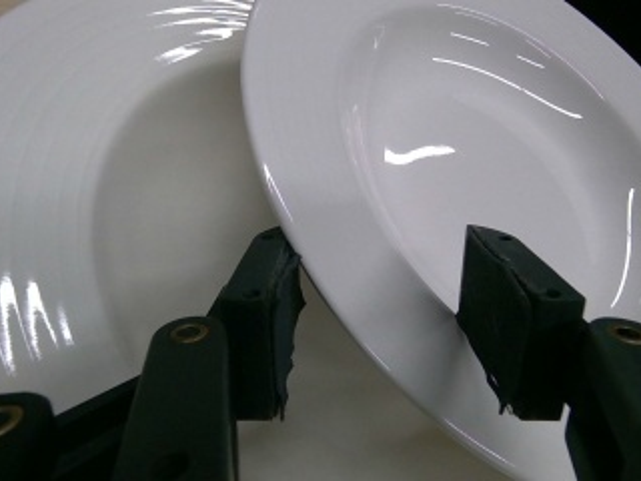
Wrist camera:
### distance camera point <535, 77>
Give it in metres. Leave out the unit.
0.182

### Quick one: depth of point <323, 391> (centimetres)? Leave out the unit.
13.6

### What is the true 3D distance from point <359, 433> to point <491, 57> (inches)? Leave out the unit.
6.2

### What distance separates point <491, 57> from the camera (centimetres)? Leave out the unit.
17.9

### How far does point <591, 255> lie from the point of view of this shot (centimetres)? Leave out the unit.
17.3

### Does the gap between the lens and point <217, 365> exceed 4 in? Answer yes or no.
No.

